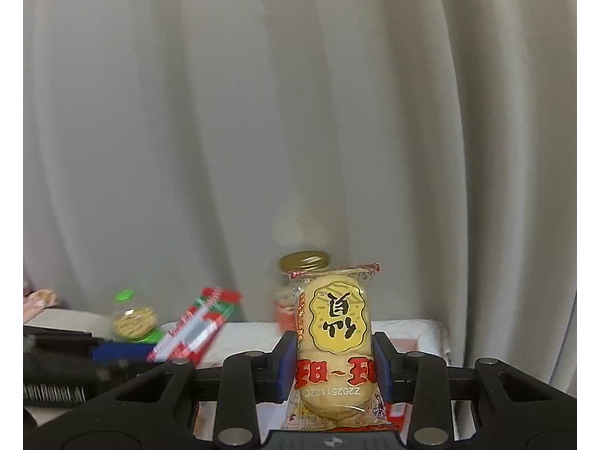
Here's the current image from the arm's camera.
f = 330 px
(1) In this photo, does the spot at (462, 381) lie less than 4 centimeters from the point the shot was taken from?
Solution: No.
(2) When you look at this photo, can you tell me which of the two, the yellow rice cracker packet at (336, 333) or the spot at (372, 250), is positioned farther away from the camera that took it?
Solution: the spot at (372, 250)
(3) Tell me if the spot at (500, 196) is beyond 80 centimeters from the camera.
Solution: No.
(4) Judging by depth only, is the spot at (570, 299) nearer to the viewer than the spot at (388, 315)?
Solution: Yes.
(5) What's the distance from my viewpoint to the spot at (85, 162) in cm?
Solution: Its depth is about 56.7 centimeters.
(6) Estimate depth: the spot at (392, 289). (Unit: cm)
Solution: Estimated at 58.5 centimeters.
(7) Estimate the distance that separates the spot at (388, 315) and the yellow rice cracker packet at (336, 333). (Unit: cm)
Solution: approx 52.0 centimeters
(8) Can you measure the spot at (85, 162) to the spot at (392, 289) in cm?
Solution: It comes to 64.7 centimeters.
